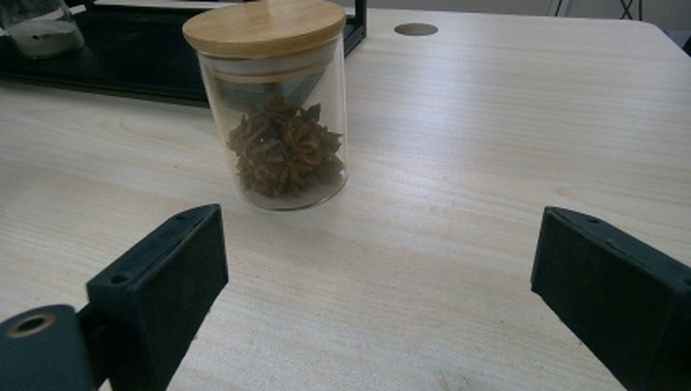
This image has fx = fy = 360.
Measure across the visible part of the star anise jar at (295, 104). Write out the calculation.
Physical span ~ 6.0 cm
Edge pixels: (210, 106), (344, 103)
Span in the image = sqrt((344 - 210)**2 + (106 - 103)**2) = 134 px
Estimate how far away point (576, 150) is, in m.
0.21
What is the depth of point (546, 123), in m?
0.24
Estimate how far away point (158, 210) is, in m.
0.19
